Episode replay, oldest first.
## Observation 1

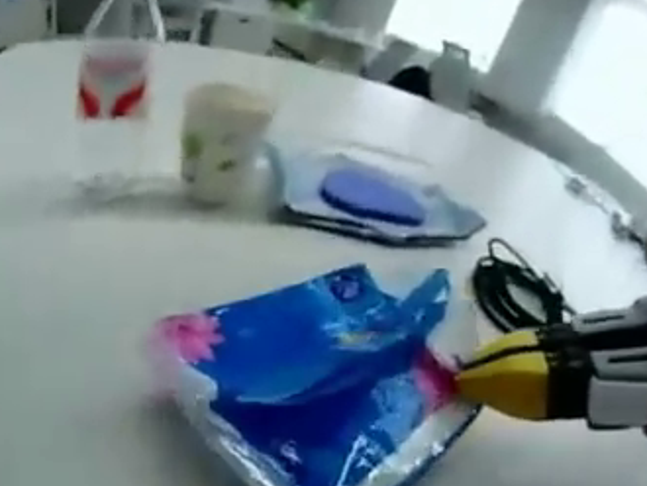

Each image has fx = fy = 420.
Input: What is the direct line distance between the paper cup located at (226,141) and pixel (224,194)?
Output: I'd say 45 millimetres.
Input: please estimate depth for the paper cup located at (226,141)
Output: Close to 279 millimetres.
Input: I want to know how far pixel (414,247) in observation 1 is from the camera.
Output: 361 millimetres from the camera.
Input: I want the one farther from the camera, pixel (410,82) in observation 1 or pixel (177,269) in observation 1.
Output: It would be pixel (410,82) in observation 1.
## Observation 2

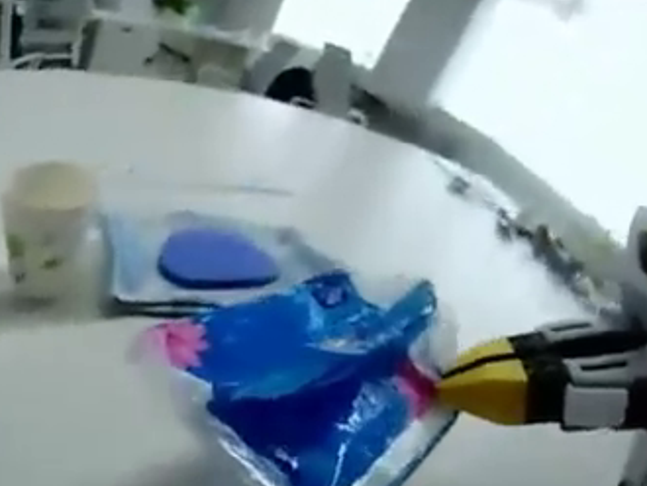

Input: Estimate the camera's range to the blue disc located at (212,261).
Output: The camera is 347 millimetres from the blue disc located at (212,261).
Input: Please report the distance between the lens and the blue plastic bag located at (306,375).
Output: I'd say 151 millimetres.
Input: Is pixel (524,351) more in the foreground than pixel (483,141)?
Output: yes
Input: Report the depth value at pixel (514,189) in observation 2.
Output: Roughly 2356 millimetres from the viewpoint.
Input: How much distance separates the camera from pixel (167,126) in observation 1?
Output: Looks like 423 millimetres.
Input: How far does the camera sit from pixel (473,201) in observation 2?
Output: Its depth is about 1221 millimetres.
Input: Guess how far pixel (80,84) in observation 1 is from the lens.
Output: Maybe 226 millimetres.
